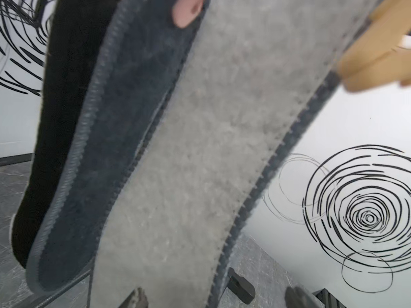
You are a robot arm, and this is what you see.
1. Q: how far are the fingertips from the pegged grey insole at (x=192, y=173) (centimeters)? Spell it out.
five centimetres
